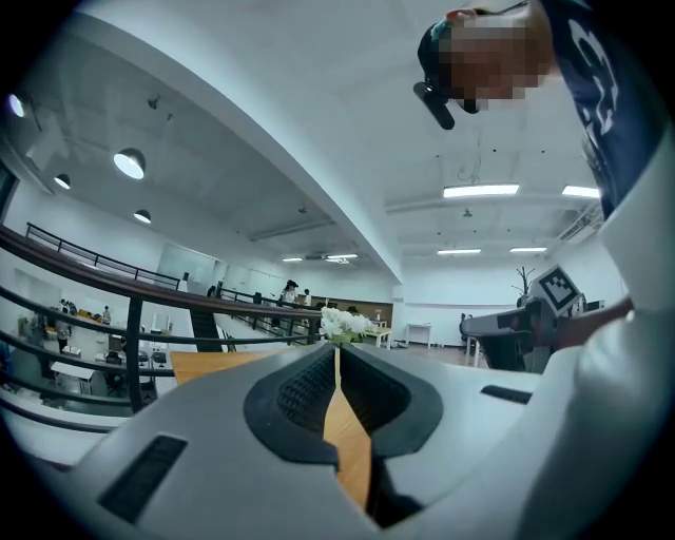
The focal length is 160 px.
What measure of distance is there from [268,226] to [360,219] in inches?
167.91

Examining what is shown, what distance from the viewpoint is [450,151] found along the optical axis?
2.054 meters

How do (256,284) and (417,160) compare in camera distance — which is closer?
(417,160)

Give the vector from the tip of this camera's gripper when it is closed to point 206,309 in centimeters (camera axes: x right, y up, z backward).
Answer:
(-67.6, -16.4, -57.6)

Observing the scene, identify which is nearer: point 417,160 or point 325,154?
point 325,154

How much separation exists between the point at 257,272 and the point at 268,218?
264.9cm

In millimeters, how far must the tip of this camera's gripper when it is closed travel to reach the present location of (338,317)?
356

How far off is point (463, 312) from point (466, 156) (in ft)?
15.769

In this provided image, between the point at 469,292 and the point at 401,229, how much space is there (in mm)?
3347

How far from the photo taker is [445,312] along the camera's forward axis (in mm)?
4846

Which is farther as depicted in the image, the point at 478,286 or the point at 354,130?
the point at 478,286

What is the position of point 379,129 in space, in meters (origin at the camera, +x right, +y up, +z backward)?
(0.698, 2.212, -2.037)

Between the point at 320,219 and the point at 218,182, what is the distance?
9.783 feet

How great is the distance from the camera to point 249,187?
3520mm

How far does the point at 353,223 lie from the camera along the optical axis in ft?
6.990

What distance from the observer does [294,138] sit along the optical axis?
1.178 m

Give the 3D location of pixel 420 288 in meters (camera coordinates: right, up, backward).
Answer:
(3.088, -0.756, -5.409)

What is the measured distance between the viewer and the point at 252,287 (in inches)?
250.09

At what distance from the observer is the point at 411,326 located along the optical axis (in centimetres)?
522.6

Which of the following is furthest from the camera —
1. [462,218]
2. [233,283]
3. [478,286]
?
[233,283]

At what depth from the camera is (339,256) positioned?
603.1cm

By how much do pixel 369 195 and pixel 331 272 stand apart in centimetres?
434.4

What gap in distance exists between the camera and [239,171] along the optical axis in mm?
2984

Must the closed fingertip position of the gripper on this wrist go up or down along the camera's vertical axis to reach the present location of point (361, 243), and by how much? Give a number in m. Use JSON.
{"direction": "up", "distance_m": 0.477}

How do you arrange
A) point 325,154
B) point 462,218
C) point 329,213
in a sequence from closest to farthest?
point 325,154, point 329,213, point 462,218

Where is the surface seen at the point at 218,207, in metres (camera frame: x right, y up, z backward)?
(-3.809, 1.984, -4.393)

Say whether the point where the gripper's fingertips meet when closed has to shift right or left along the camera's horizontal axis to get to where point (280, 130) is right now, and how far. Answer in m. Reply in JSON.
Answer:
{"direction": "left", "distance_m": 0.458}
